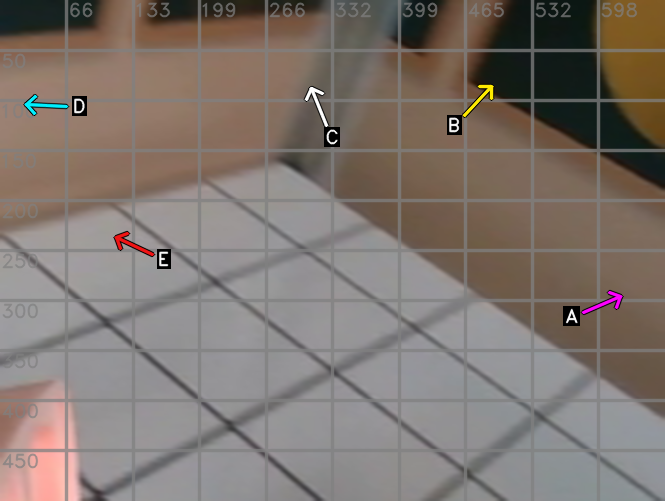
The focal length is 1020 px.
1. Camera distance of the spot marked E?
Its depth is about 661 millimeters.
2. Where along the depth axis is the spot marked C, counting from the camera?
It's about 885 millimeters away.
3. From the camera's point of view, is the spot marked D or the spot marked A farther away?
The spot marked A lies farther out.
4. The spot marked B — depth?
Its depth is about 830 millimeters.
